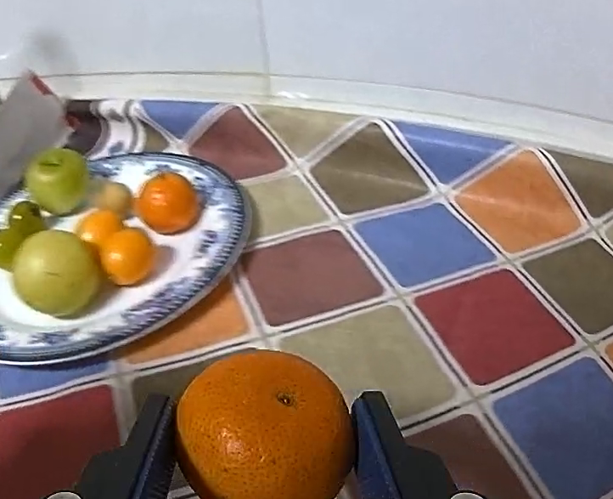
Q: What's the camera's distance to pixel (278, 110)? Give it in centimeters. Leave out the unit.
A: 38.5
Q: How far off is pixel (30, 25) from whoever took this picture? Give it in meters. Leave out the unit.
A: 0.441
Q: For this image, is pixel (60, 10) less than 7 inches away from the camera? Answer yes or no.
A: no
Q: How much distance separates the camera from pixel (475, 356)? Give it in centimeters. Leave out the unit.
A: 24.6
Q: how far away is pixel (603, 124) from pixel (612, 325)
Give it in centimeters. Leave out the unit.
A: 14.8
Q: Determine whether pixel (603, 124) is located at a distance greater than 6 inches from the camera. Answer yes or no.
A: yes
